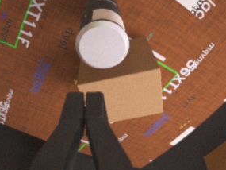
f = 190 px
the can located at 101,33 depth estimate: 17 centimetres
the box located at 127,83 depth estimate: 26 centimetres
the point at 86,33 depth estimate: 17 centimetres
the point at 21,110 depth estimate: 42 centimetres
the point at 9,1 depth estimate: 27 centimetres
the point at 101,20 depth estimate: 17 centimetres
